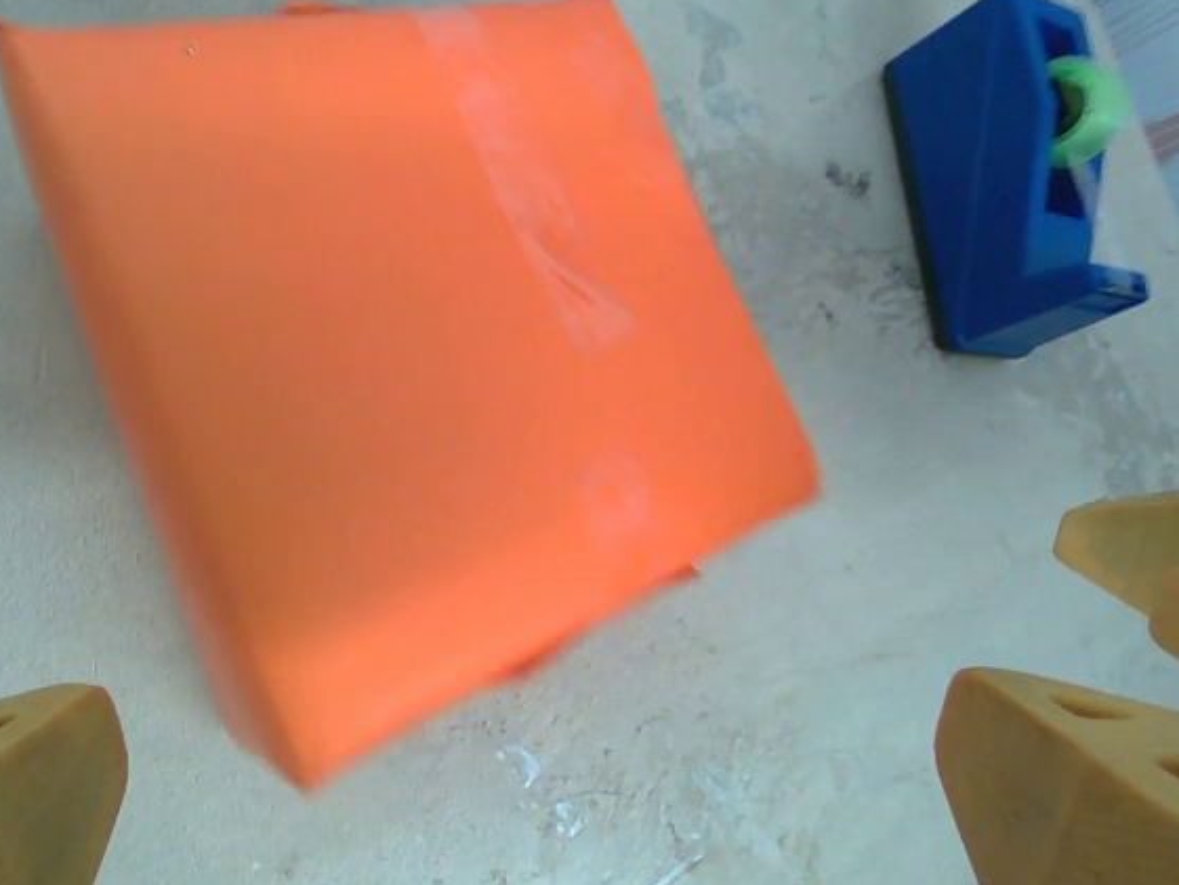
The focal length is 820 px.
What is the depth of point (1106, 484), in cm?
41.8
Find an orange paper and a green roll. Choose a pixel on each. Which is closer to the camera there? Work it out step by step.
Orange paper: at (377, 314), depth ≈ 16.9 cm
Green roll: at (1091, 108), depth ≈ 34.3 cm
Comparison: 16.9 < 34.3
Closer to the camera: orange paper
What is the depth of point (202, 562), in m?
0.149
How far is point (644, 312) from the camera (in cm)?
20.0
